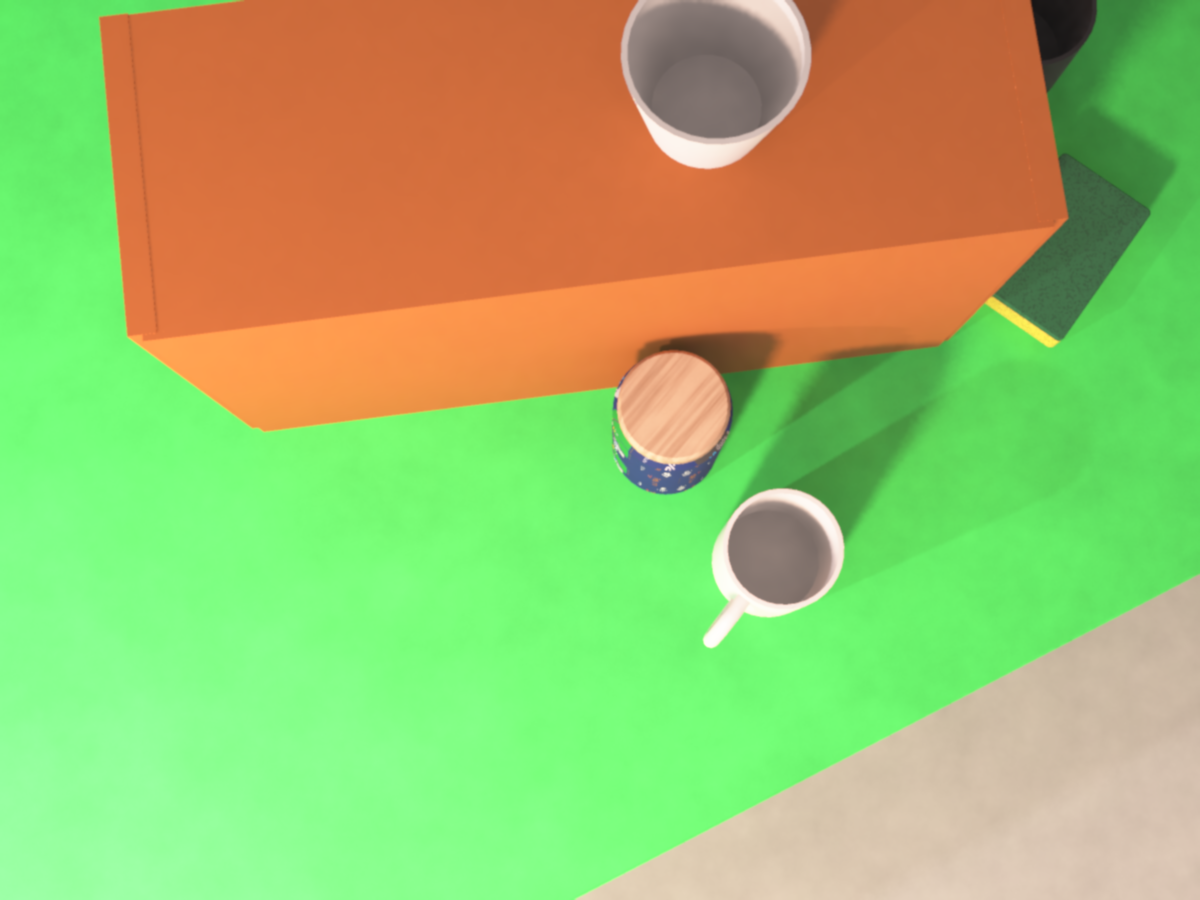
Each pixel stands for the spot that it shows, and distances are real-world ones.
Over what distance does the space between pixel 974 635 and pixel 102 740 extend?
59.9 centimetres

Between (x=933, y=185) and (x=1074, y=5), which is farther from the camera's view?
(x=1074, y=5)

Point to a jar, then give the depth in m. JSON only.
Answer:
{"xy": [670, 421], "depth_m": 0.984}

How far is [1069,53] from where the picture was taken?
3.559 feet

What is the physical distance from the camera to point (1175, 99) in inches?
46.10

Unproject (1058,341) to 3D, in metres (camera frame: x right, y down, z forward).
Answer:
(0.317, -0.075, 1.126)

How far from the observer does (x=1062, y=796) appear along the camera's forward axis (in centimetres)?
173.4

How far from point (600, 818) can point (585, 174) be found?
464 millimetres

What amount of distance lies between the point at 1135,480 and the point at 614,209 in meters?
0.48

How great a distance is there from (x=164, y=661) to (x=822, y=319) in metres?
0.50

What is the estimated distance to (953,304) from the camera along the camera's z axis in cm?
101.0

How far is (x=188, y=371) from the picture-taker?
92.3 centimetres

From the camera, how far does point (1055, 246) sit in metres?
1.13

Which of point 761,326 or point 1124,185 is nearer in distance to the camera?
point 761,326

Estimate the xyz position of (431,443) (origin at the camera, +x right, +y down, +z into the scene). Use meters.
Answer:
(-0.118, -0.005, 1.137)

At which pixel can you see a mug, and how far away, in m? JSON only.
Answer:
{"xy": [774, 557], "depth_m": 1.120}

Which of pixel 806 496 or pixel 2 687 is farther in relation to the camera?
pixel 2 687

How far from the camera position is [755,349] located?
1071mm

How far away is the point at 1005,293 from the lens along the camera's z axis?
1123 mm
